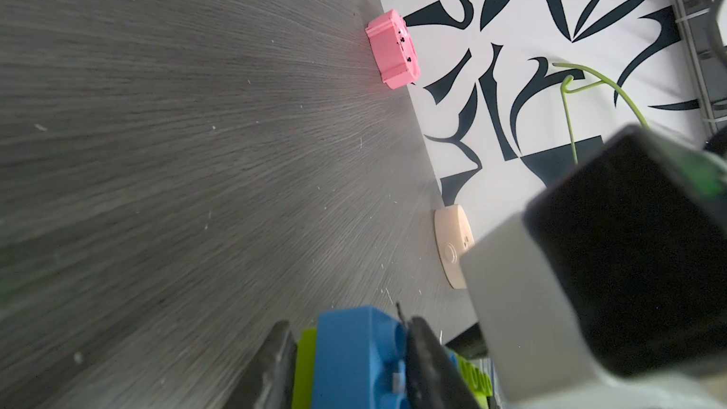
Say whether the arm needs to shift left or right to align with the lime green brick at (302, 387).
Left
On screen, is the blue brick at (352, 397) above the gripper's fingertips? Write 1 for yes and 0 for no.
0
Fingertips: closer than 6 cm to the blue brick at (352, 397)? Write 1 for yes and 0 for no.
1
